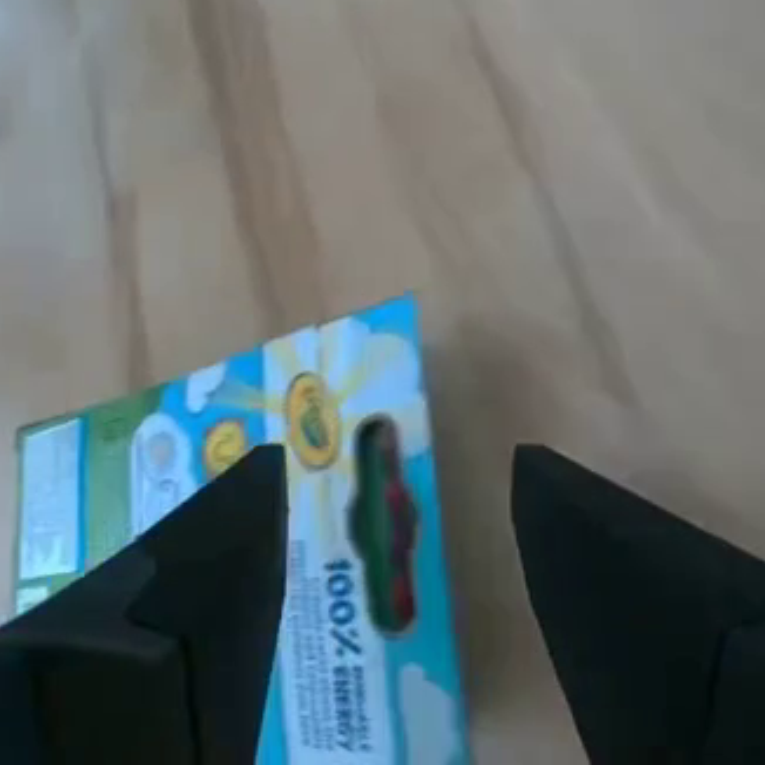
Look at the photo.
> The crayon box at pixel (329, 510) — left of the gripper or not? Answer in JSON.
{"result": true}
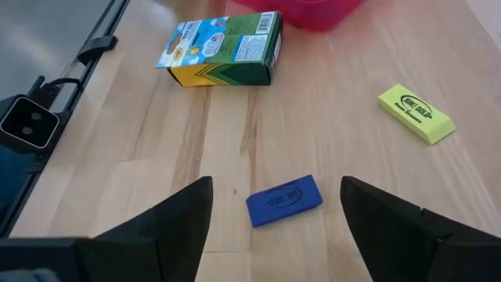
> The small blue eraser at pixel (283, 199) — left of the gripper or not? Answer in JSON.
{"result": false}
